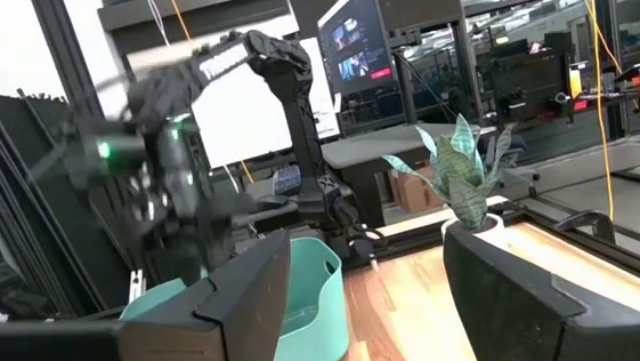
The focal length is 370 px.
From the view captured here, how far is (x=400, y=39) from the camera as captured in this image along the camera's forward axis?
1312 mm

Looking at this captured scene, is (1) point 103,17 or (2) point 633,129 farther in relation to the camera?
(2) point 633,129

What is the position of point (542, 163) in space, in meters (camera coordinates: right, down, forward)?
(2.126, -0.158, 3.406)

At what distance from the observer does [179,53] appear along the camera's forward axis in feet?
10.242

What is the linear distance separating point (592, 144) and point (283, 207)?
358.8 centimetres

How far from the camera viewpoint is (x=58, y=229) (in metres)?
2.425

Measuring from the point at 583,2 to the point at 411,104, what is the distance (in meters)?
3.049

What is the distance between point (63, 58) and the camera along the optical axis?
0.607m

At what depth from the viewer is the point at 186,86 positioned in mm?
426

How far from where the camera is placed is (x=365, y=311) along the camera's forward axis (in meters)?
0.552

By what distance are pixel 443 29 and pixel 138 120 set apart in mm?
3529

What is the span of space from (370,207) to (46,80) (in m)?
2.842

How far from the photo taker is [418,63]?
3.417 metres

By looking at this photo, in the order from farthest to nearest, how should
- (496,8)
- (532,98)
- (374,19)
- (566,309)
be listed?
(496,8) → (532,98) → (374,19) → (566,309)

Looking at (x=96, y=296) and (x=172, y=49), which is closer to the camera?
(x=96, y=296)

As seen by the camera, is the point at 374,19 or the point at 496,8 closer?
the point at 374,19

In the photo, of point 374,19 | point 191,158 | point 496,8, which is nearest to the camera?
point 191,158

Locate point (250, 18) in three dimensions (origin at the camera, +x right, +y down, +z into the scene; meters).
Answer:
(-0.577, -1.349, 3.089)

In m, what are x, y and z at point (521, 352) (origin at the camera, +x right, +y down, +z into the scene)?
(0.038, 0.032, 0.067)

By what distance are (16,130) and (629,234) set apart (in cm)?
375.2

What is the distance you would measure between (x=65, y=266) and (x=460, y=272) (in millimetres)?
2963

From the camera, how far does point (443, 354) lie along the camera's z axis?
1.386ft

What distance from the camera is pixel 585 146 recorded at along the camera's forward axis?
3371 millimetres
